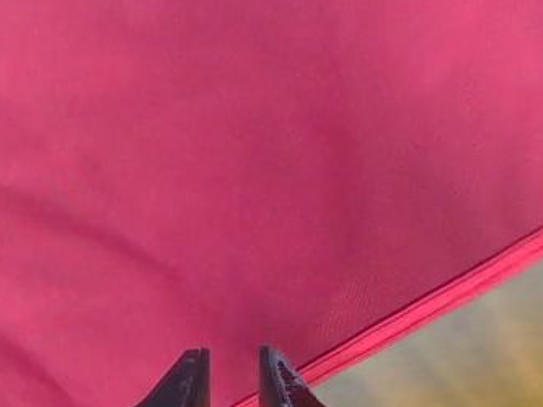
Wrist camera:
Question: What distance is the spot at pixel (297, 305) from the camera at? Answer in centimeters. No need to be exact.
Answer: 17 cm

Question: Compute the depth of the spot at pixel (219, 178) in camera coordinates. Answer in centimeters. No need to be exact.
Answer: 16 cm

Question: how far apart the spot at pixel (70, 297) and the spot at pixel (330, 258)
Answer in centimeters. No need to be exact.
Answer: 7 cm

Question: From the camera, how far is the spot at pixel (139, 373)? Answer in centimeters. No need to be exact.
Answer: 18 cm

